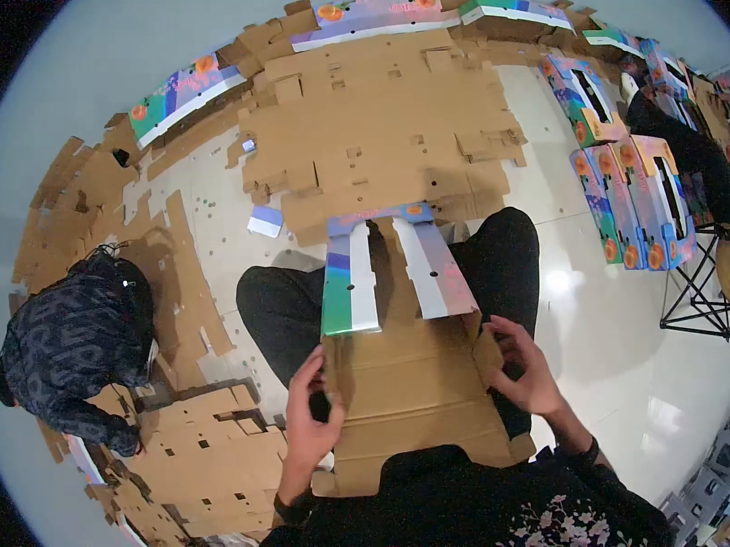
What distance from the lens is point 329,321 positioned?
0.425 metres

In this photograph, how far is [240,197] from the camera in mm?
806

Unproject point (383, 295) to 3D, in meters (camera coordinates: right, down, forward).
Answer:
(0.039, 0.046, 0.595)

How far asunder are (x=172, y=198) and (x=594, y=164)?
57.55 inches

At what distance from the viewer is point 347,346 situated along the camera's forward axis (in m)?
0.488

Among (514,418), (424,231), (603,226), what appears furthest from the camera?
(603,226)

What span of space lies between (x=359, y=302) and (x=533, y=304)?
1.153 feet

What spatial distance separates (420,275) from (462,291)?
0.080m

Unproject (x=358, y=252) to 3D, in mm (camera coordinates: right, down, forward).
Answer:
(-13, -42, 555)

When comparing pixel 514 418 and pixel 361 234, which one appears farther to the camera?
pixel 361 234

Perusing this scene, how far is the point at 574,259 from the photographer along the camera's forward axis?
72.0 centimetres

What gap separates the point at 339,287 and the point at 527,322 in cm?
37.4

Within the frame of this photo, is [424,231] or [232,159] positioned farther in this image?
[232,159]

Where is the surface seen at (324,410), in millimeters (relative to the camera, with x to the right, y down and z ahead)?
(-58, 184, 346)

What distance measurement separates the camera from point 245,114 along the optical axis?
0.738 m

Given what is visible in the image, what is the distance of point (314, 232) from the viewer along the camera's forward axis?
2.539 feet

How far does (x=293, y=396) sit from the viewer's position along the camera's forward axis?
1.144ft

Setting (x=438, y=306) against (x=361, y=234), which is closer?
(x=438, y=306)

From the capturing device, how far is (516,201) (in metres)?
0.728

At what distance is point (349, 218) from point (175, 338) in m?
0.759

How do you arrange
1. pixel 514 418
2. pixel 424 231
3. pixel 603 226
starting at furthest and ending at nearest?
1. pixel 603 226
2. pixel 424 231
3. pixel 514 418

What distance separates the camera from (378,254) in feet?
2.230

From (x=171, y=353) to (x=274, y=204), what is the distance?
26.15 inches
